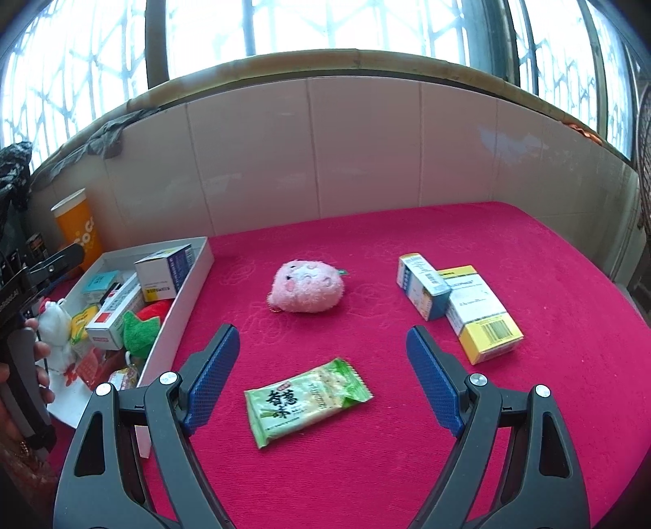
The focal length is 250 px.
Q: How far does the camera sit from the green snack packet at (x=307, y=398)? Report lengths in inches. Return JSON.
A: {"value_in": 6.7}
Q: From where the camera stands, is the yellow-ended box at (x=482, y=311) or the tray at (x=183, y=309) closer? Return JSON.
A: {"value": "yellow-ended box"}
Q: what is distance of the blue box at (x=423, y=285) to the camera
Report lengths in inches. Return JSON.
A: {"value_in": 8.9}
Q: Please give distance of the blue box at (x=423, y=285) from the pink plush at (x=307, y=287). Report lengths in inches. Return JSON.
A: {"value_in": 4.4}
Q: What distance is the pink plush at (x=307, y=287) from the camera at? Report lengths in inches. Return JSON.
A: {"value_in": 9.3}
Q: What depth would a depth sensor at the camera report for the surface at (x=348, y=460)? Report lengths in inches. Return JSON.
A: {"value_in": 5.4}
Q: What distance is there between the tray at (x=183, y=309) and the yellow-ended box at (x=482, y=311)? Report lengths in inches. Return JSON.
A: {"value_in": 12.3}
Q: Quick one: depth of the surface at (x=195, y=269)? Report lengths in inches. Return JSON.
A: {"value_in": 11.2}
